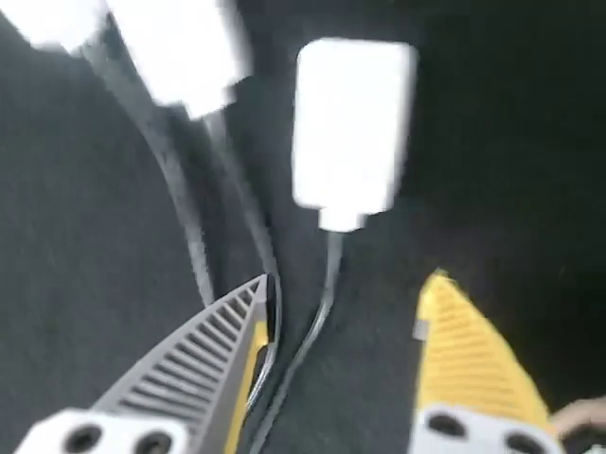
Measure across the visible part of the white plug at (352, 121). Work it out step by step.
Real size ≈ 6.1 cm
Opposite edges: (344, 230), (358, 41)
Size in pixels = sqrt((358 - 344)^2 + (230 - 41)^2) = 190 px
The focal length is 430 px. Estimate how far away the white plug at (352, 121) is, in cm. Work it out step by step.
Distance = focal length * real size / size in pixels = 430 * 6.1 / 190 = 13.8 cm
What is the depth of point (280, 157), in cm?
16.0
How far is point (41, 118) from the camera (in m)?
0.184
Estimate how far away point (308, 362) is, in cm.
17.3
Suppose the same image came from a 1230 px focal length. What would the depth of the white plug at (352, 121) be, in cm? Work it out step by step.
Distance = focal length * real size / size in pixels = 1230 * 6.1 / 190 = 39.5 cm
